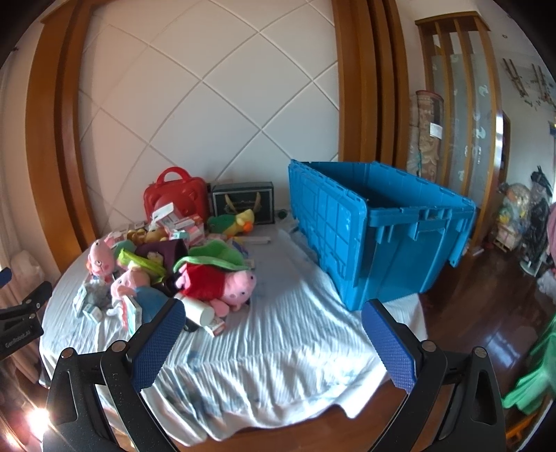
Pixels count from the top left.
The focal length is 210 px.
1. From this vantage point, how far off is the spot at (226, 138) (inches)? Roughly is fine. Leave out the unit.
39
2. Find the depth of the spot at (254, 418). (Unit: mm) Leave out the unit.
472
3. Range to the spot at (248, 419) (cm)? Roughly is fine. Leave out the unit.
47
